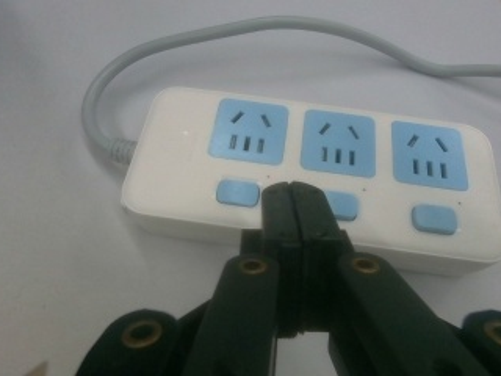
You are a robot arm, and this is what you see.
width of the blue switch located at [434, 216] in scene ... 12 millimeters.
